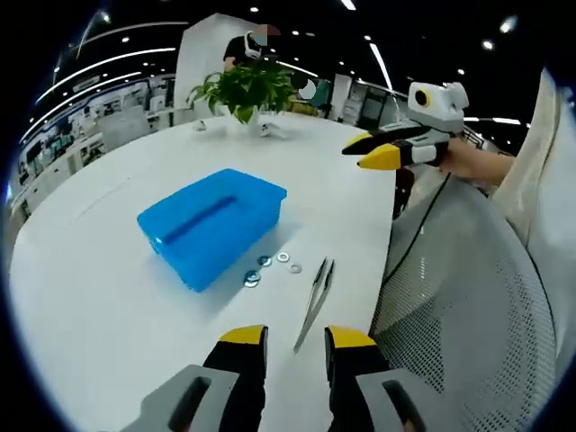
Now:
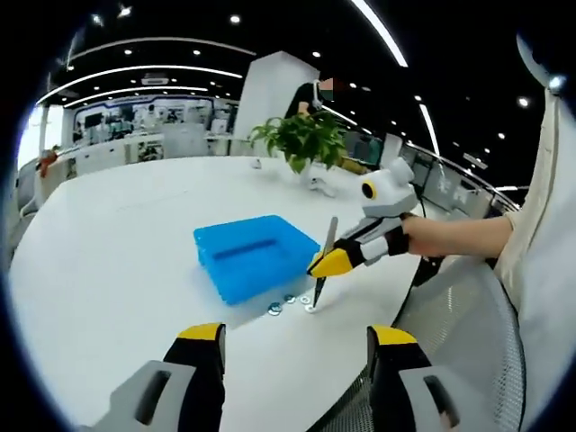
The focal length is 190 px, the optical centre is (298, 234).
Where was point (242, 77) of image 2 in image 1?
[176, 49]
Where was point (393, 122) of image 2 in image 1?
[341, 63]
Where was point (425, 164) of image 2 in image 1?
[378, 99]
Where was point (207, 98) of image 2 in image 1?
[142, 80]
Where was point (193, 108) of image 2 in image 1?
[129, 94]
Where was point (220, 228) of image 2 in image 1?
[165, 201]
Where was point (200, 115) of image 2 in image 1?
[136, 98]
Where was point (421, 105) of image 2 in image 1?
[371, 44]
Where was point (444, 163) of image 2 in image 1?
[397, 96]
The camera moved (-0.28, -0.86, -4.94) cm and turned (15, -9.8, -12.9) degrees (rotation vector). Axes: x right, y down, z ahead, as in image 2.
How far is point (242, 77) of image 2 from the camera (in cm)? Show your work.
In image 1: (176, 49)
Lens distortion: too large to triangulate
Estimated depth ≈ 348.6 cm
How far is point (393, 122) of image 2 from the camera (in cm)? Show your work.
In image 1: (341, 63)
Lens distortion: too large to triangulate
Estimated depth ≈ 392.2 cm
